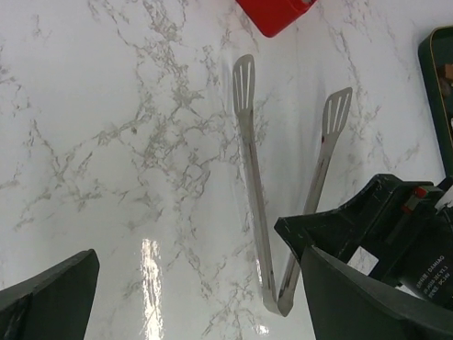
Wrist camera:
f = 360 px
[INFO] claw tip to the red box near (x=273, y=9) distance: 332 mm
